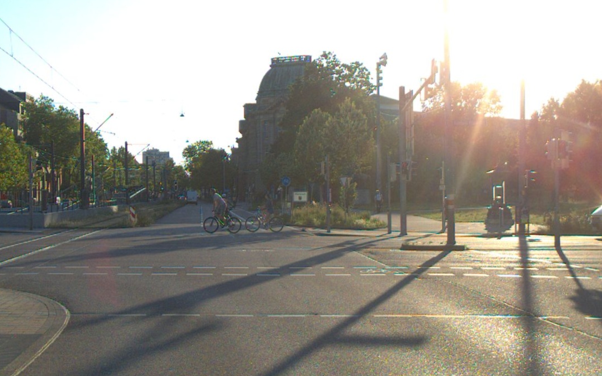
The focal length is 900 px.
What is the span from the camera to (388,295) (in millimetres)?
14379

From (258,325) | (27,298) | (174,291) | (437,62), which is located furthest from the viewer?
(437,62)

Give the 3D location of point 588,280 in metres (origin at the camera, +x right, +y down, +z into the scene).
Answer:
(5.55, 1.70, 17.76)

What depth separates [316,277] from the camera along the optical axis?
17457 millimetres

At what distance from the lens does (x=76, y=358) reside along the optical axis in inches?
335

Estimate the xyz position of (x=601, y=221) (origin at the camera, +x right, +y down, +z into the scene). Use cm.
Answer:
(1179, 128, 3621)

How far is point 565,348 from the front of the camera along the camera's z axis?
9.66 meters

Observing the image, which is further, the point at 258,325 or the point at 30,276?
the point at 30,276

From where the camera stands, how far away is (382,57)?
74458 mm

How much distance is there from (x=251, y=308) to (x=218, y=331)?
2.24 metres

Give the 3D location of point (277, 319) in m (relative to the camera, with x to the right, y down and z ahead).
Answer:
(-0.31, 1.62, 11.54)

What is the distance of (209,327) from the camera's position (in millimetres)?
10659

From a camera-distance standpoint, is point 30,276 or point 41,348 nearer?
point 41,348

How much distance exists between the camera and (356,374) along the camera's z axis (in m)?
8.03

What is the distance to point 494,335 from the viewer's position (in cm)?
1034

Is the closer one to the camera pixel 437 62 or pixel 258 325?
pixel 258 325

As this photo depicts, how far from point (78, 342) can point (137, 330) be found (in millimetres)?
1223

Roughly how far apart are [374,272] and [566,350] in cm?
928

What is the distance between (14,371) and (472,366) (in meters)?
4.18

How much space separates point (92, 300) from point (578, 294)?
7935 millimetres

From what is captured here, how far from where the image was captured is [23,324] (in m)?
10.6

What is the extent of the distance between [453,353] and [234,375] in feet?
8.40

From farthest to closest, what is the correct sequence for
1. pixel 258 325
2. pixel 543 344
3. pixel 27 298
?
1. pixel 27 298
2. pixel 258 325
3. pixel 543 344
